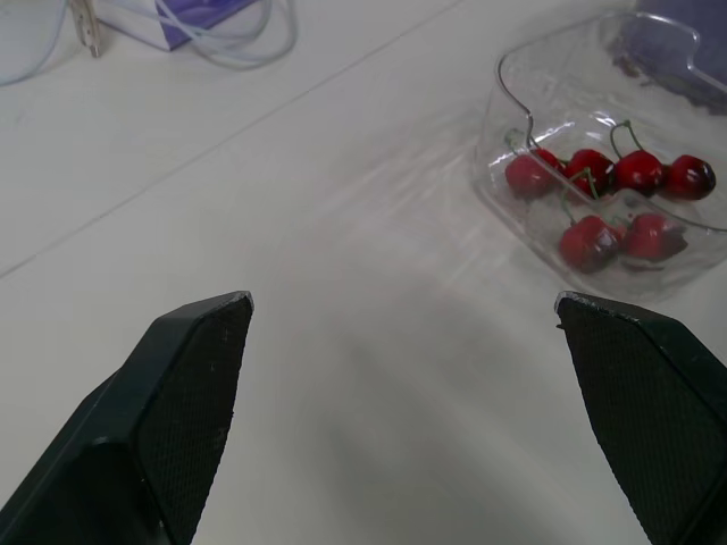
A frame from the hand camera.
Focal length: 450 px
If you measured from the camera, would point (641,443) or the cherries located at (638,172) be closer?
point (641,443)

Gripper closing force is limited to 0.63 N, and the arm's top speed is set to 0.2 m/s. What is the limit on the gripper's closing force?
The gripper's closing force is limited to 0.63 N.

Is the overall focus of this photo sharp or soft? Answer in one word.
Soft

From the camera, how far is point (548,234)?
around 0.256 m

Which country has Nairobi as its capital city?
Nairobi is the capital city of Kenya.

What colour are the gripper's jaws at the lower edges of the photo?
The gripper's jaws are black.

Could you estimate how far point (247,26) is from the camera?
around 0.370 m

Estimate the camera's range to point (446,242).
around 0.257 m

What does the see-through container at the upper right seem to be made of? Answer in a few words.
Clear plastic

